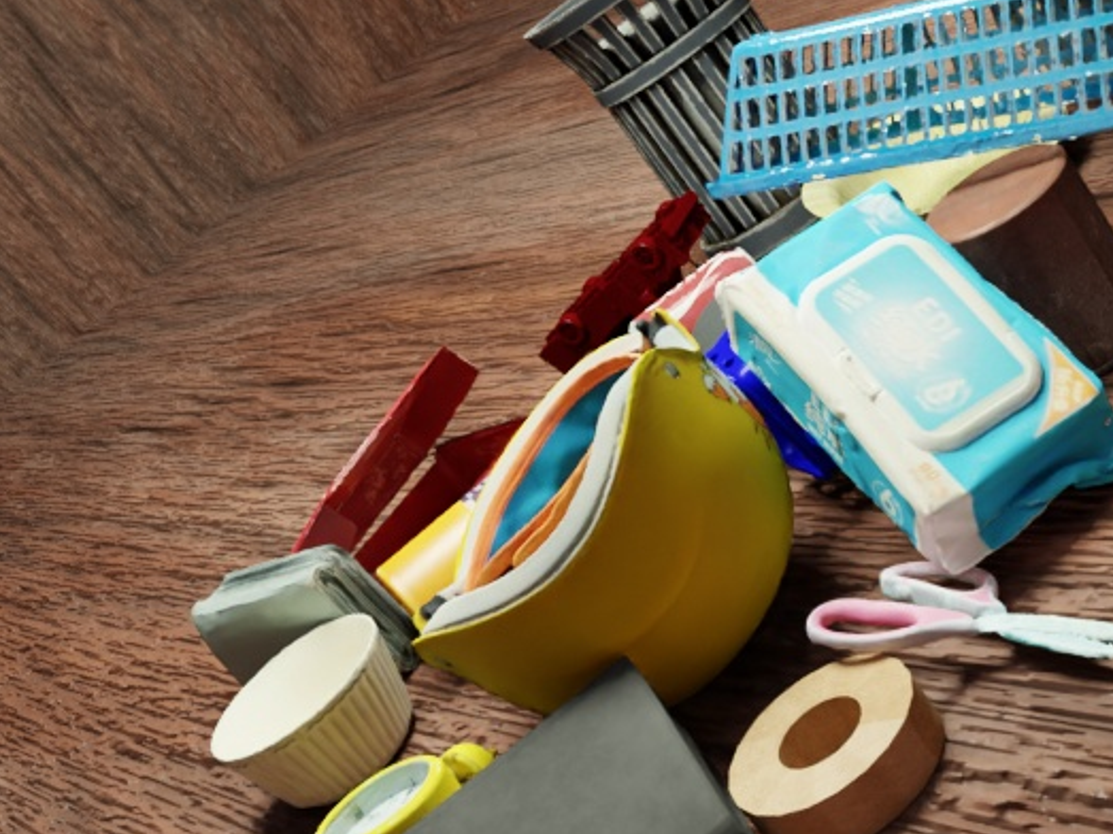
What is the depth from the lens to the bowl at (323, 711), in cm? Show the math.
Edges: (215, 761), (385, 637)
True size across the line of sight ~ 12.3 cm
Size in pixels = sqrt((385 - 215)**2 + (761 - 637)**2) = 210 px
Focal length ~ 1950 px
Distance from the camera = focal length * true size / size in pixels = 1950 * 12.3 / 210 = 114.2 cm
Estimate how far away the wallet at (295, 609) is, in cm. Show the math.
Edges: (193, 622), (412, 616)
True size across the line of sight ~ 13.8 cm
Size in pixels = sqrt((412 - 193)**2 + (622 - 616)**2) = 219 px
Distance from the camera = focal length * true size / size in pixels = 1950 * 13.8 / 219 = 122.9 cm
